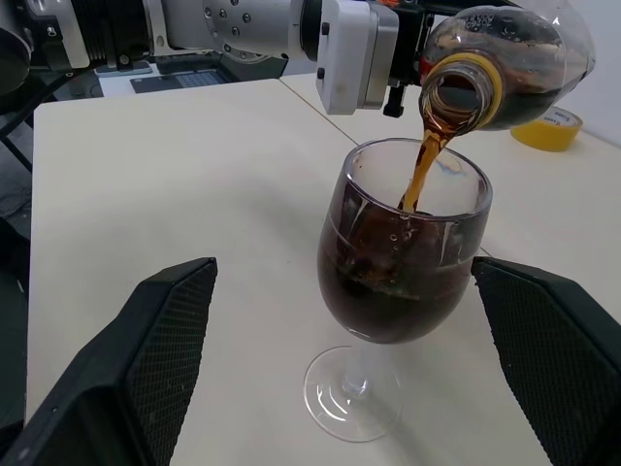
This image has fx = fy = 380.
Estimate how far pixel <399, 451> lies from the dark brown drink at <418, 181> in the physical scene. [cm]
17.3 centimetres.

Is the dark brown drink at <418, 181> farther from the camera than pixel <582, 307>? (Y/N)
Y.

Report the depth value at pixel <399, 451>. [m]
0.234 metres.

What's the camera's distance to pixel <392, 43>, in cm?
17.0 centimetres.

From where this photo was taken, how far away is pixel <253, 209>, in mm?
404 millimetres.

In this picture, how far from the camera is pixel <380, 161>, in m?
0.166 metres.

